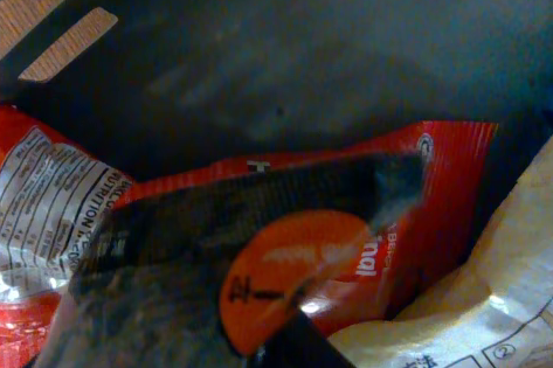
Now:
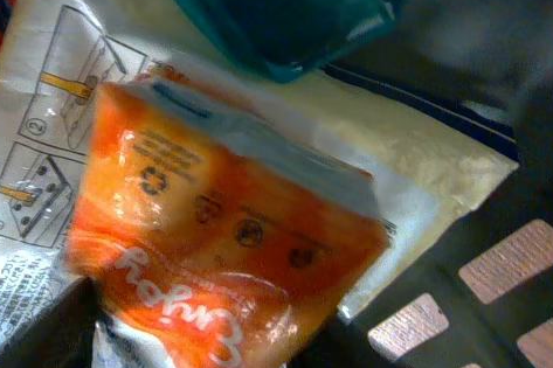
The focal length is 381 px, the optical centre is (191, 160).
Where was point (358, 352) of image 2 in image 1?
on the gripper
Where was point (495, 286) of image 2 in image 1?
out of view
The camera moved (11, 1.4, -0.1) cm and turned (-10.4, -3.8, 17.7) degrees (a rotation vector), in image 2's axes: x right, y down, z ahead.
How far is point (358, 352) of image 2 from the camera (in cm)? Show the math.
Match in image 1: it moves with the camera, so can't triangulate
Depth ~ 6.2 cm
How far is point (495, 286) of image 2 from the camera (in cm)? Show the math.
Match in image 1: out of view, so can't triangulate
Depth ~ 10.4 cm
